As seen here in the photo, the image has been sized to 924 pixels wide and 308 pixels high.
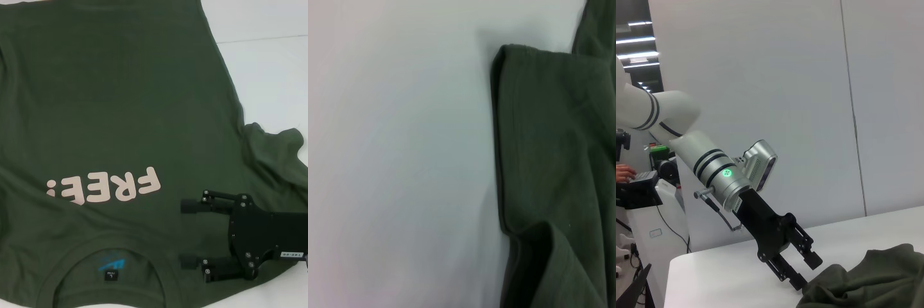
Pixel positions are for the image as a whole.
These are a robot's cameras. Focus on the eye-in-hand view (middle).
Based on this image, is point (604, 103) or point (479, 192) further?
point (604, 103)

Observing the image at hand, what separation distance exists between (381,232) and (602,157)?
0.170 meters

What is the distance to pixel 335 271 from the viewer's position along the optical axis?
13.4 cm

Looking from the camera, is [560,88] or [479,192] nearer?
[479,192]

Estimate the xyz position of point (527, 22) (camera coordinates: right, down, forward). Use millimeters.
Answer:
(39, -78, 234)

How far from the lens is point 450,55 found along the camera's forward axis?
0.607 ft

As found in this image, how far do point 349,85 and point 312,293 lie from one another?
0.237 ft

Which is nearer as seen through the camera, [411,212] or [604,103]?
[411,212]

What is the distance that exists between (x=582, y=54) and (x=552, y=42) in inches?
1.21

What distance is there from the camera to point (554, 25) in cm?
25.6

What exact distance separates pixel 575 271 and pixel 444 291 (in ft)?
0.250

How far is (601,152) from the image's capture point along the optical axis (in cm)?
26.1

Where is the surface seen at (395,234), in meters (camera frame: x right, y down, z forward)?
(-0.026, 0.031, 0.153)

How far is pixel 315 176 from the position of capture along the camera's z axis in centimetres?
13.3

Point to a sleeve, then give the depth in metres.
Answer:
(561, 147), 0.238 metres

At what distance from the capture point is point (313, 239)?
13.1 cm

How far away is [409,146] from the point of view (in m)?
0.162

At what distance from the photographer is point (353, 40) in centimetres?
14.9
